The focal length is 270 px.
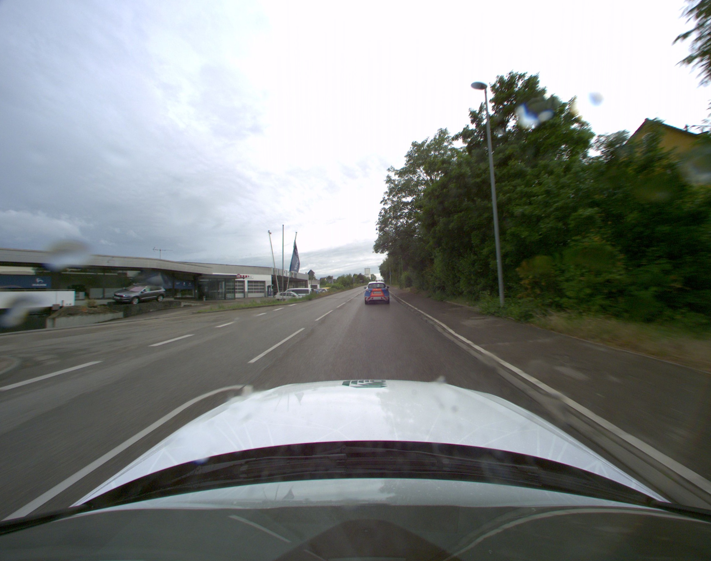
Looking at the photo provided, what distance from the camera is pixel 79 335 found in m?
10.0

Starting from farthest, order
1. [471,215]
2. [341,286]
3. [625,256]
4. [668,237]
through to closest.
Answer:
[341,286] > [471,215] > [625,256] > [668,237]

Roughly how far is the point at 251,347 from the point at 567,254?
9054 mm

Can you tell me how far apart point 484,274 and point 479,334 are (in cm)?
671

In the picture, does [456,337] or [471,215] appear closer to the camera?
[456,337]

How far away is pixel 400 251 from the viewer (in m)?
24.0

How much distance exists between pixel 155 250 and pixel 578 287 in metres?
45.7

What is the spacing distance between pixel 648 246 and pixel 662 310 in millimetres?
2596

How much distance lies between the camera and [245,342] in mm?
7074

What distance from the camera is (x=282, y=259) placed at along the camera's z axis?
2440 cm

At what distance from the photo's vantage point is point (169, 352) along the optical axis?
6.22m

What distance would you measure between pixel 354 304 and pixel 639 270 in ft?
44.4

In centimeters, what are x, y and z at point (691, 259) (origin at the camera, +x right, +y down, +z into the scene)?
(851, -50, 683)

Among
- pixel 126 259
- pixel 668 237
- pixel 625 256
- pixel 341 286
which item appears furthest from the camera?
pixel 341 286

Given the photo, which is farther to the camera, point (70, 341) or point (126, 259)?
point (126, 259)

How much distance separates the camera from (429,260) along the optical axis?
21.6 metres

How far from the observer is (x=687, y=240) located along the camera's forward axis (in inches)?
269

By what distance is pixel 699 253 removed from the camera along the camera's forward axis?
680cm

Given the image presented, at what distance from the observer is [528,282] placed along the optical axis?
26.8 feet

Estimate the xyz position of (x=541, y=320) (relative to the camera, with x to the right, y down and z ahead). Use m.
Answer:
(4.88, 1.11, 7.16)

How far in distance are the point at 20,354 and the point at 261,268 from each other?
42989 millimetres

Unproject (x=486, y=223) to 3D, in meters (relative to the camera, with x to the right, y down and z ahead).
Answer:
(5.25, -2.29, 11.08)
